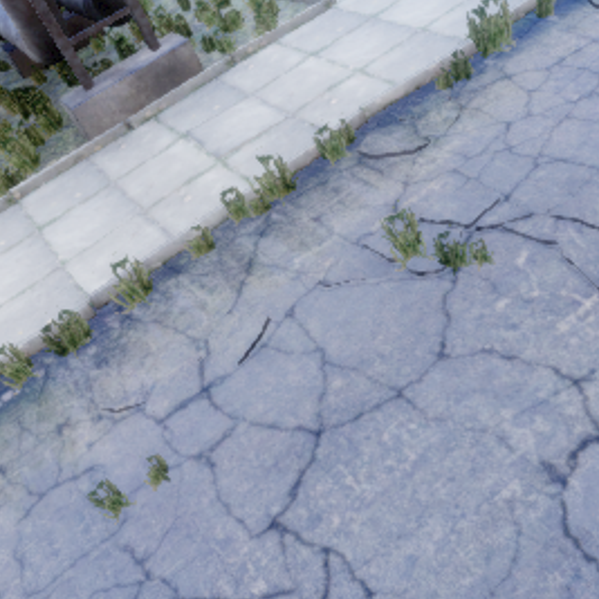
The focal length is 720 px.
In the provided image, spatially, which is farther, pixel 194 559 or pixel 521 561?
pixel 194 559

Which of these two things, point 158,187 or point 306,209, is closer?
point 306,209

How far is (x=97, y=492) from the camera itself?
521 cm

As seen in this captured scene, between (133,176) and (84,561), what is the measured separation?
4.89 metres

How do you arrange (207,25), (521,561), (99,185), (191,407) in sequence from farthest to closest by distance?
1. (207,25)
2. (99,185)
3. (191,407)
4. (521,561)

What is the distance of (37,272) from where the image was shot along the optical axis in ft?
25.3

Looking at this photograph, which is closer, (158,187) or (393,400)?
(393,400)

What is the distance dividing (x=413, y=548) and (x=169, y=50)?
7381 millimetres

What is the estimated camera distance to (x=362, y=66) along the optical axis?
8.49 meters

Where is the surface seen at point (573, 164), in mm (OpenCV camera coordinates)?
(2314, -1128, 5869)

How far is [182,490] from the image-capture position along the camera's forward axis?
4.94 meters

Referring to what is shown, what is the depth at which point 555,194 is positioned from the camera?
18.7 feet

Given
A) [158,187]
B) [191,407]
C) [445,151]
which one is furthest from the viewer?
[158,187]

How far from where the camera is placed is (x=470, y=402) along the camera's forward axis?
458 cm

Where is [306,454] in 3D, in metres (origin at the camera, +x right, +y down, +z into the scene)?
(0.06, 1.03, 4.77)

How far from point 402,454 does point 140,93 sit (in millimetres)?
6641

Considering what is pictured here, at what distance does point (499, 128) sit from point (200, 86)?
181 inches

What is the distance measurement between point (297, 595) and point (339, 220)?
11.1 ft

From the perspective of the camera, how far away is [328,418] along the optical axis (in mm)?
4915

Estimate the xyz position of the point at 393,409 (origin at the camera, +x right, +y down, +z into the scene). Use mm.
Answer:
(647, 735, 4766)

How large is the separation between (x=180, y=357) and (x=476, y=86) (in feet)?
13.5

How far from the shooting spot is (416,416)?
466 centimetres

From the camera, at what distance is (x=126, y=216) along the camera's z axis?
789cm
